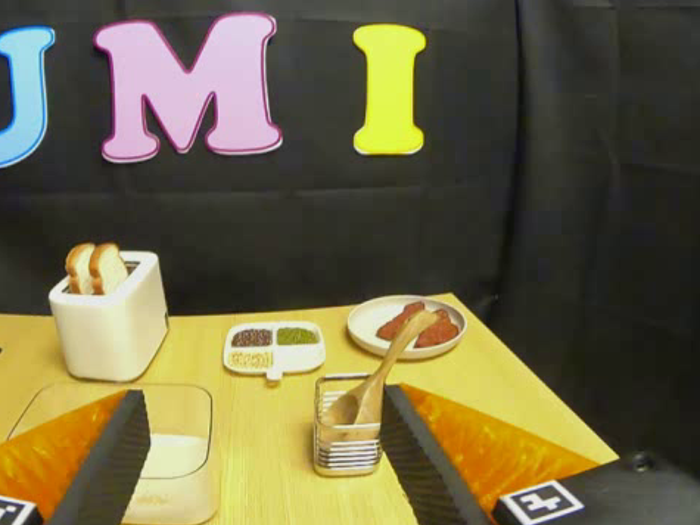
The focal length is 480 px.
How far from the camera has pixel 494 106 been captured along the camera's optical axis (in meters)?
1.08

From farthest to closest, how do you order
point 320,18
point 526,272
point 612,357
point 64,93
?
1. point 526,272
2. point 612,357
3. point 320,18
4. point 64,93

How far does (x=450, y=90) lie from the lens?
1.02 metres

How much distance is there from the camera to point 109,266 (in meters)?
0.63

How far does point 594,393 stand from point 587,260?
1.262 ft

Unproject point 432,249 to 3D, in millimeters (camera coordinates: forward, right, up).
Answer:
(1140, 201, 30)

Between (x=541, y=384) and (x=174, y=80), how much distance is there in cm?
87.7

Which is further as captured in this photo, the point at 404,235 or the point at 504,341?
the point at 504,341

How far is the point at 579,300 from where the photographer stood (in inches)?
42.38

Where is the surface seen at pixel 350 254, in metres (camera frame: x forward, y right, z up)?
(1.061, 0.001, 0.020)

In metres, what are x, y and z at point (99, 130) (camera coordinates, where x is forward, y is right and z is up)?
(0.777, -0.473, 0.276)

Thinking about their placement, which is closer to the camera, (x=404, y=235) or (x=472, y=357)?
(x=472, y=357)

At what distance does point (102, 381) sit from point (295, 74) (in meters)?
0.74

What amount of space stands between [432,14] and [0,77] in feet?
3.14

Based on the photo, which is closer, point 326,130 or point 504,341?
point 326,130

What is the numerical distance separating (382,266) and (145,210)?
1.793 feet

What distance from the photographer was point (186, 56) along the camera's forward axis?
0.78 m

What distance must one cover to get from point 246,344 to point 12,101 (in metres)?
0.69

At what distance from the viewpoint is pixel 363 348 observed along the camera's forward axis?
0.78 metres

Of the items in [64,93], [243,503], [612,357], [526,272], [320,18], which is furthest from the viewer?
[526,272]

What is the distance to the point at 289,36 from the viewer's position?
84.6 cm

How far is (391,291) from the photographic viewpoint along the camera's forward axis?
1.14 meters

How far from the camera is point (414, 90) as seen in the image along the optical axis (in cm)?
98.9
